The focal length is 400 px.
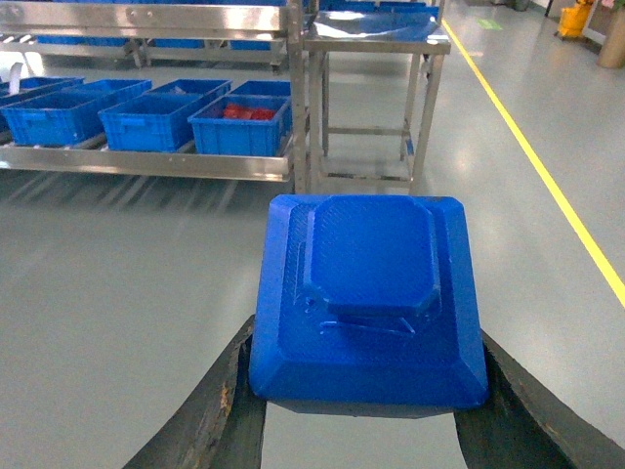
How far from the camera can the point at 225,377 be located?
2.82 inches

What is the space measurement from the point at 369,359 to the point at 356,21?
200.3cm

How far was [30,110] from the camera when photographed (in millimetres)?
1696

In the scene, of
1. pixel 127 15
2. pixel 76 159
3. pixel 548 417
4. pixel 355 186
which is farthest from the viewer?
pixel 355 186

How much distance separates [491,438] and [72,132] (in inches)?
82.46

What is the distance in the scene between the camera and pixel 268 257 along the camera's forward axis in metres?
0.09

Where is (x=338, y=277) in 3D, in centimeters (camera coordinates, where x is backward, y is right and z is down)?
(-7.1, 0.3, 0.6)

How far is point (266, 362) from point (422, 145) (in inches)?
69.09

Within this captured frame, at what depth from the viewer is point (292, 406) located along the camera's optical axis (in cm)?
8.0

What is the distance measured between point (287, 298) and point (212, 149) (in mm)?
1676

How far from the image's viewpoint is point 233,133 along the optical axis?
62.70 inches

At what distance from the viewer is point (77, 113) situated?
174.8cm

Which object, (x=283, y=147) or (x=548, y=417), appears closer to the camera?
(x=548, y=417)

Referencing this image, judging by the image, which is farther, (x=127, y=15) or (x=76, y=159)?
(x=76, y=159)

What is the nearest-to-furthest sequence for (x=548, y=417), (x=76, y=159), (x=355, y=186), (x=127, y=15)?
(x=548, y=417), (x=127, y=15), (x=76, y=159), (x=355, y=186)

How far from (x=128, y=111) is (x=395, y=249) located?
2099mm

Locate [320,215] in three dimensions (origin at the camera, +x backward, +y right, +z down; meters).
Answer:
(-0.081, 0.000, -0.006)

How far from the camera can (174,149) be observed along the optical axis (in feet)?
5.61

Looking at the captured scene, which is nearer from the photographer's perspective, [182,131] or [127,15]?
[127,15]

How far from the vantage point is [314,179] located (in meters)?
1.87

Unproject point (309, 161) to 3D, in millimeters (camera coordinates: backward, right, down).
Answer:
(-1838, -55, -386)

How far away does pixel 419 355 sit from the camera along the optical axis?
0.07 meters

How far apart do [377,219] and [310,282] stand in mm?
20
